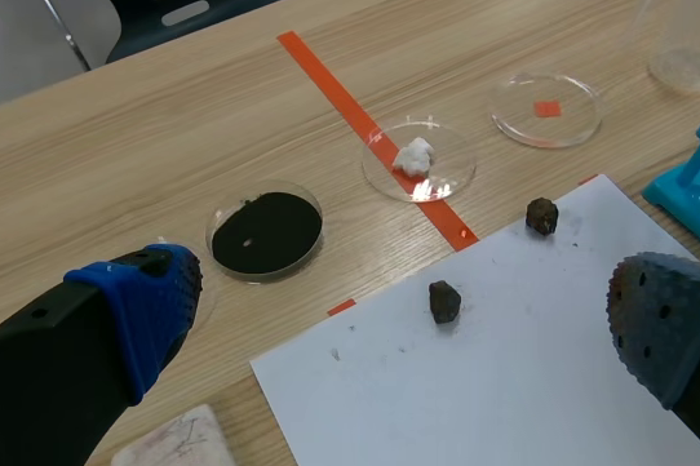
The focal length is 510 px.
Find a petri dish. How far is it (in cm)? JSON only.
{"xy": [546, 111], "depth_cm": 43.6}
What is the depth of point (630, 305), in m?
0.098
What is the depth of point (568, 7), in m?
0.522
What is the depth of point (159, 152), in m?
0.444
